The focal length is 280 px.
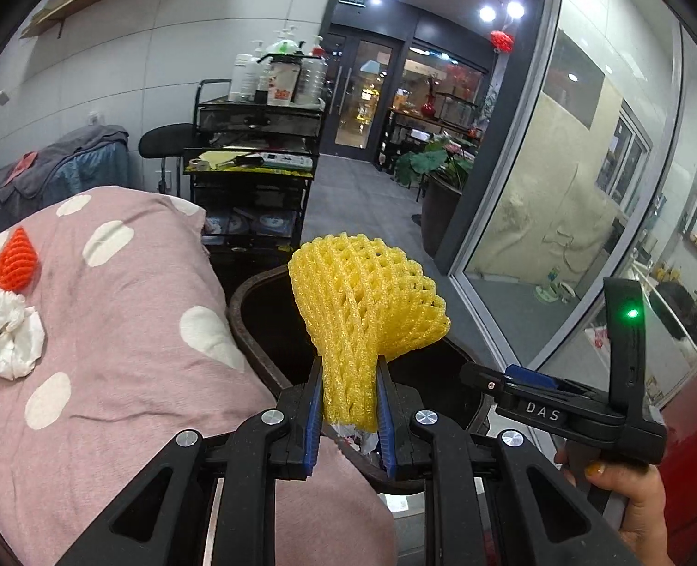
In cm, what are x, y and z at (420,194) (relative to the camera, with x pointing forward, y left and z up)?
(329.7, -87.4, 108.9)

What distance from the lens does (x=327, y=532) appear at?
0.380 ft

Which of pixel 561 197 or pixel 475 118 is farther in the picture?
pixel 475 118

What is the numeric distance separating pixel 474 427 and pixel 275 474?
25.1 centimetres

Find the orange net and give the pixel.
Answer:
[16, 260]

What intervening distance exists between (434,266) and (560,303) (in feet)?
3.615

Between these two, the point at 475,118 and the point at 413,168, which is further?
the point at 475,118

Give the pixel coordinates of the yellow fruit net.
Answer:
(364, 306)

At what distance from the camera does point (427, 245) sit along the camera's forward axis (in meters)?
2.167

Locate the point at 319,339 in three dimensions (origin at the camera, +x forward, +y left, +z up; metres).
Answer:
(0.121, 0.012, -0.024)

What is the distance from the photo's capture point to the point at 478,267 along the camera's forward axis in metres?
1.632

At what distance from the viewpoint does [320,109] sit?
62.7 centimetres

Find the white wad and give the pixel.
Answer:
[12,335]

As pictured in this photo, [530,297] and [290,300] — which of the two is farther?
[530,297]

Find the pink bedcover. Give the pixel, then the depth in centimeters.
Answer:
[133, 316], 18.3 centimeters

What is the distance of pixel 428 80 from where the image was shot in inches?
134.32

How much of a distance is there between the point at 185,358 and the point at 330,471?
0.124m

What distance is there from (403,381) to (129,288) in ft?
1.243

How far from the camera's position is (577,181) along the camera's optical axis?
1.330m

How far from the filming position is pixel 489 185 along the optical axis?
1.320 metres

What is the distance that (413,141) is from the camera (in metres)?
3.390
